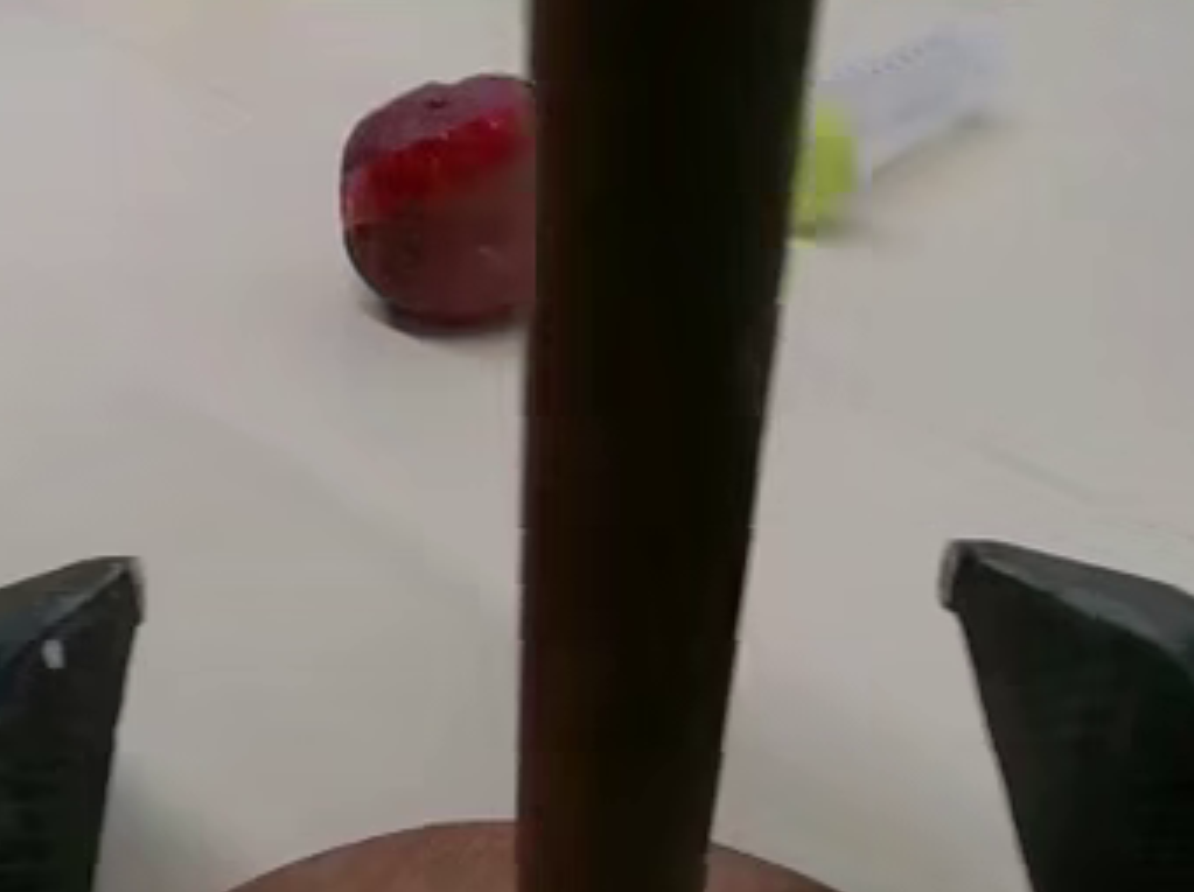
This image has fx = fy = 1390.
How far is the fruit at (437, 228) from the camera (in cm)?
32.1
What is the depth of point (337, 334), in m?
0.332
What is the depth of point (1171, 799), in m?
0.073
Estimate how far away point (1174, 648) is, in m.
0.074
